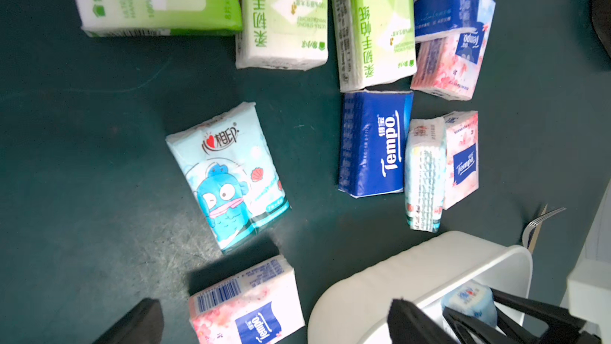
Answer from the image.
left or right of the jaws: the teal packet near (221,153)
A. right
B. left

B. left

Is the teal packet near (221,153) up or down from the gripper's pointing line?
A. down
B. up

B. up

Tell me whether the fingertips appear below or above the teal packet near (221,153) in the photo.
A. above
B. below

B. below

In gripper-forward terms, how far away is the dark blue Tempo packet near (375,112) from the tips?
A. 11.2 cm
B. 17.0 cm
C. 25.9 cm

A. 11.2 cm

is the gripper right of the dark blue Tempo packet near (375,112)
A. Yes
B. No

B. No

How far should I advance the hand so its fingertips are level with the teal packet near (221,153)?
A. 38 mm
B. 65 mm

B. 65 mm

